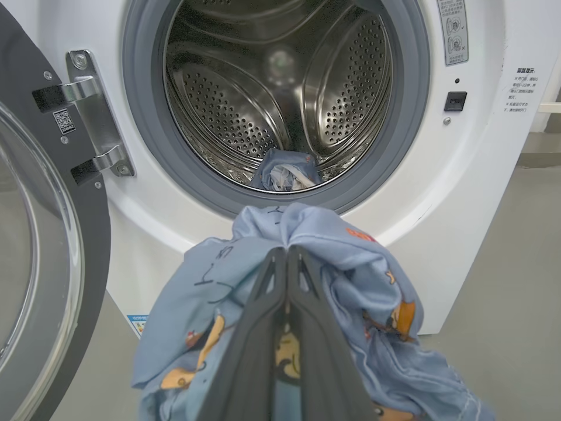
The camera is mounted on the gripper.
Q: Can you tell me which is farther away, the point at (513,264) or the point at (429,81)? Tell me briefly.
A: The point at (513,264).
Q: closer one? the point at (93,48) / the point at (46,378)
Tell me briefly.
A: The point at (46,378).
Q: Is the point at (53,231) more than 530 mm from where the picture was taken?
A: No.
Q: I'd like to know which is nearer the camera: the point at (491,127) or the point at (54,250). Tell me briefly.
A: Going with the point at (54,250).
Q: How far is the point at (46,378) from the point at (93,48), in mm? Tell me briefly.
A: Estimated: 273 mm.
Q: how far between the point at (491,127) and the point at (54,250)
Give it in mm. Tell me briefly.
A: ~436 mm
